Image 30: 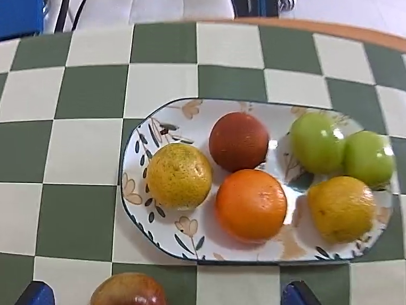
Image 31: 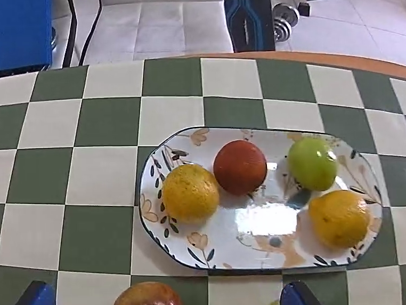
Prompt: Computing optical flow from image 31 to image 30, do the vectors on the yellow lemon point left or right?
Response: Right

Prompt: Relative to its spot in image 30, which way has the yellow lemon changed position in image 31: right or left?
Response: Left

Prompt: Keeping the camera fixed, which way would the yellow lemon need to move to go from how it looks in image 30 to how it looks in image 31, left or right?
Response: Left

